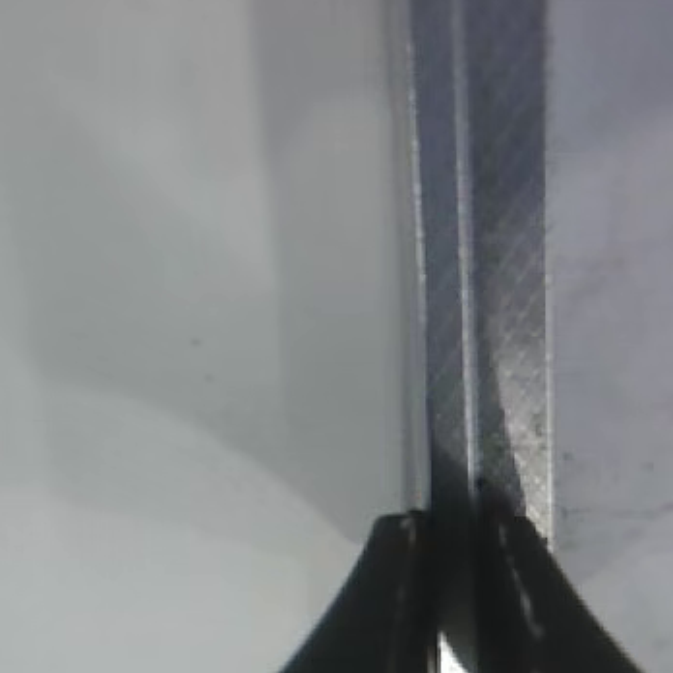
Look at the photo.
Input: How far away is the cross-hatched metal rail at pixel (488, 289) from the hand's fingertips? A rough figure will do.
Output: Approximately 4cm
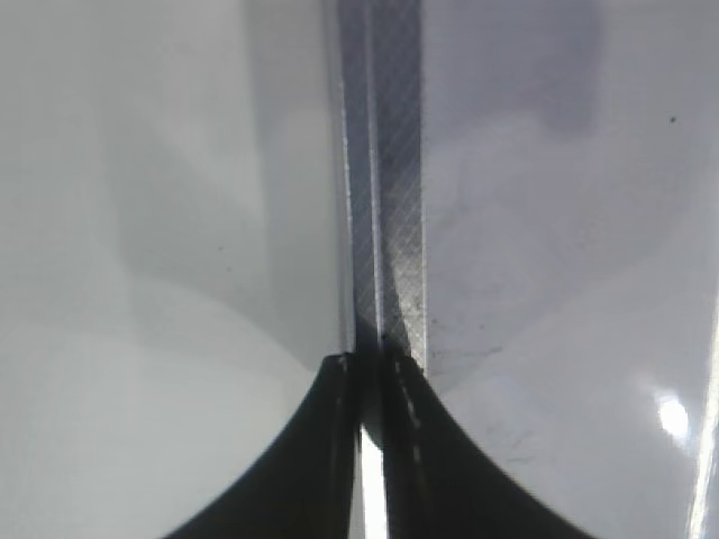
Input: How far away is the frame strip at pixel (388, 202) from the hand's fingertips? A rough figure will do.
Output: Approximately 5cm
